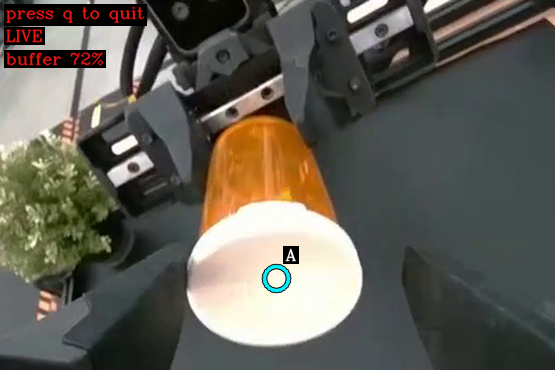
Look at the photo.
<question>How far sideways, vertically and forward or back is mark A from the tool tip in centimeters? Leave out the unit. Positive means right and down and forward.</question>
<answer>-0.5, 0.1, -0.2</answer>
